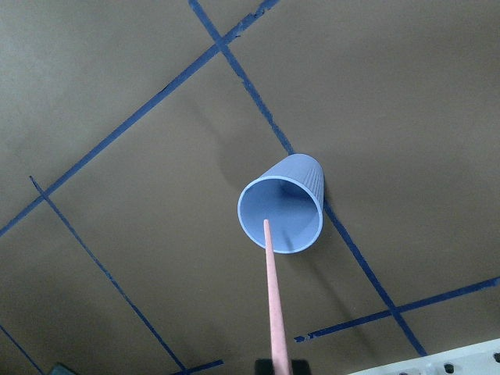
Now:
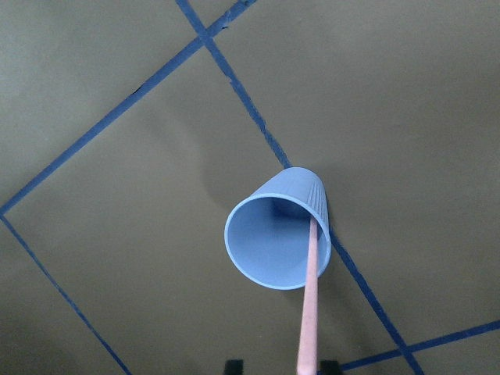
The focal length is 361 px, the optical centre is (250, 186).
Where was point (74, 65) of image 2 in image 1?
[110, 67]
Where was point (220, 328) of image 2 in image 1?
[235, 293]
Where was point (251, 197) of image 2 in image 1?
[259, 179]
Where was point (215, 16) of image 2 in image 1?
[229, 26]
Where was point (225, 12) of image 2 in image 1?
[238, 23]
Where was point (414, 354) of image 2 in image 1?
[402, 314]
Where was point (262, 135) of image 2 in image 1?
[269, 126]
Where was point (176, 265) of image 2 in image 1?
[197, 238]
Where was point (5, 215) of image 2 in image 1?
[49, 196]
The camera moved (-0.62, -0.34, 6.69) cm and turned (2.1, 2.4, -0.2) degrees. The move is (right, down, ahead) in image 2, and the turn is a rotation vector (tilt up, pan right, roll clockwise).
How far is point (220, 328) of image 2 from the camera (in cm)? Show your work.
In image 1: (235, 293)
Lens distortion: small
With the camera's turn undone = (235, 293) rotated by (-2.1, -2.4, 0.2) degrees = (219, 308)
Parallax in y = 308 - 328 = -20 px
Pixels from centre = 308 - 186 = 122 px
Depth = (focal length * move down - pixels from centre * move ahead) / parallax = (361 * (-0.34) - 122 * 6.69) / (-20) = (-122.74 - 816.18) / (-20) = -938.92 / (-20) = 46.9 cm
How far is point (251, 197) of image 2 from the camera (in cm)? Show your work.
In image 1: (259, 179)
Lens distortion: small
With the camera's turn undone = (259, 179) rotated by (-2.1, -2.4, 0.2) degrees = (244, 192)
Parallax in x = 244 - 251 = -7 px, too small to triangulate
Estimated depth ~ 26.8 cm
